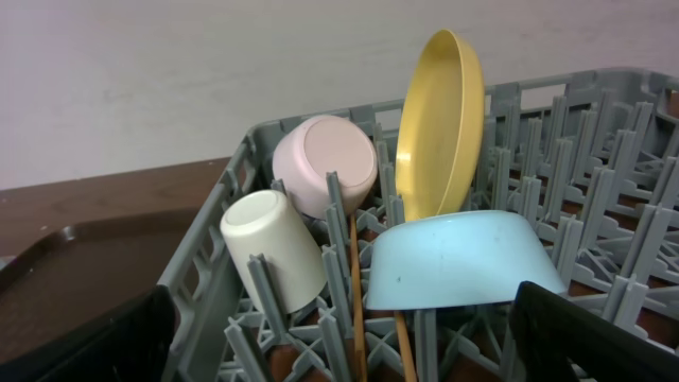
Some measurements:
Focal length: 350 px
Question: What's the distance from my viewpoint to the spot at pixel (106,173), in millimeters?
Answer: 662 mm

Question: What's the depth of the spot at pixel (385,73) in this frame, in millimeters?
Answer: 554 mm

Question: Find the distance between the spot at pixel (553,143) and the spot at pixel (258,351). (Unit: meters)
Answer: 0.424 m

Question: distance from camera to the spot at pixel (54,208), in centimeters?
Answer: 58.0 cm

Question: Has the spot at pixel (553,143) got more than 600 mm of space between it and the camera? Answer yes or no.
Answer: no

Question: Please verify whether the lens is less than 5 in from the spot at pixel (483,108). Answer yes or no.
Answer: no

